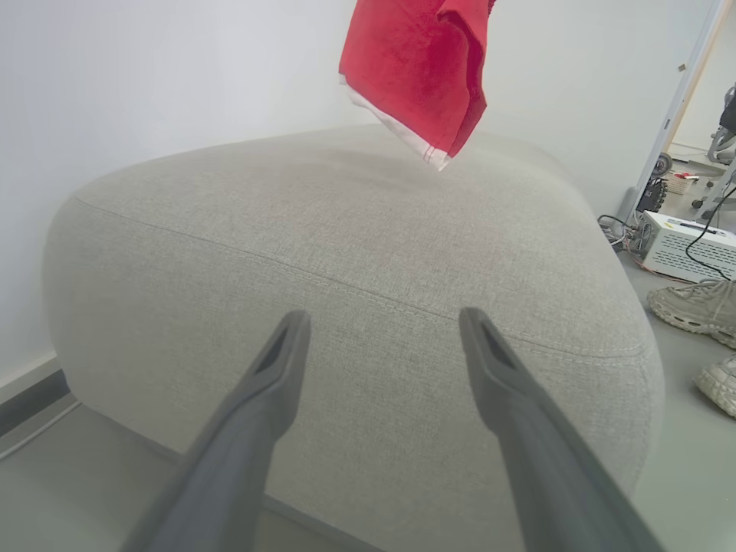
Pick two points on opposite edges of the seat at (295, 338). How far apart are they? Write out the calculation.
Physical size ≈ 49.1 cm
Opposite edges: (52, 338), (655, 338)
Size in the image = 655 - 52 = 603 px
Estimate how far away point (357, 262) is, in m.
0.261
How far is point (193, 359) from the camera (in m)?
0.280
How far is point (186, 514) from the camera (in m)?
0.052
